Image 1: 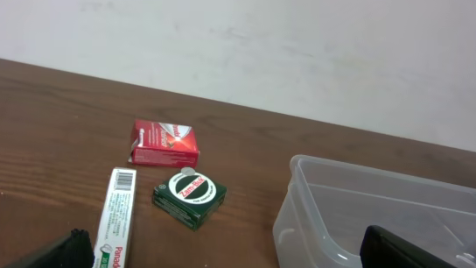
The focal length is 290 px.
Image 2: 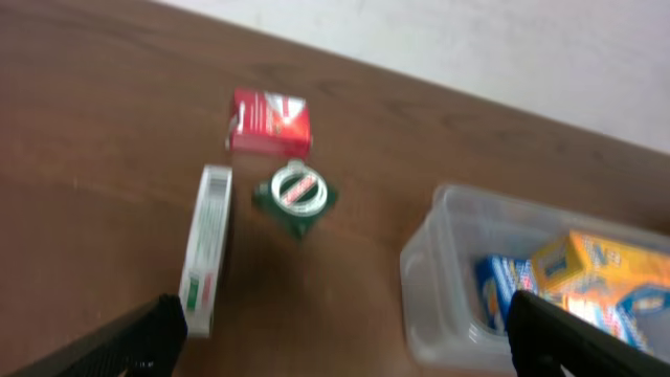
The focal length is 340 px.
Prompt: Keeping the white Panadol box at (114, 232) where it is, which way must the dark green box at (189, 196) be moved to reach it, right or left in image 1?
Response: Left

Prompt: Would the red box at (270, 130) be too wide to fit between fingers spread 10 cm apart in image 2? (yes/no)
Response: No

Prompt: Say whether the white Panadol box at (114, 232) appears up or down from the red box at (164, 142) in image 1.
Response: Down

